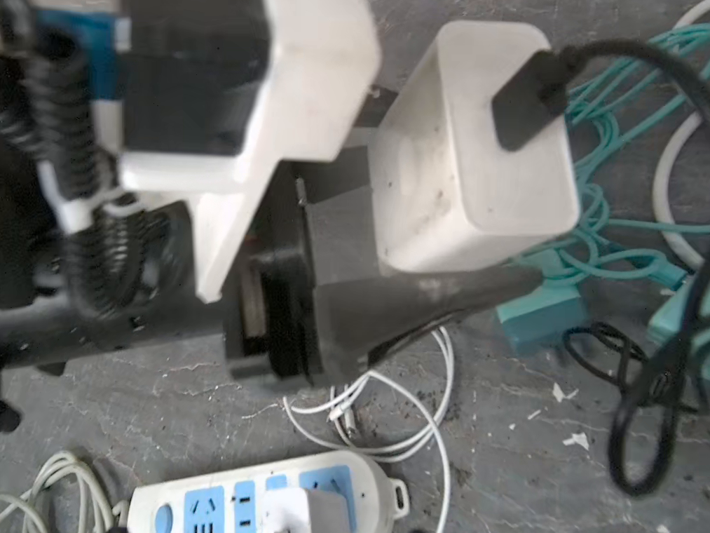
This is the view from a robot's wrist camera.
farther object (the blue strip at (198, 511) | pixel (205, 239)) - the blue strip at (198, 511)
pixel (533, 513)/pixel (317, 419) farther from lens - pixel (317, 419)
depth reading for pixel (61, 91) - 7.0 cm
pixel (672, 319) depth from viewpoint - 25.7 cm
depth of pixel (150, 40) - 6.9 cm
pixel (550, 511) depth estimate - 26.2 cm
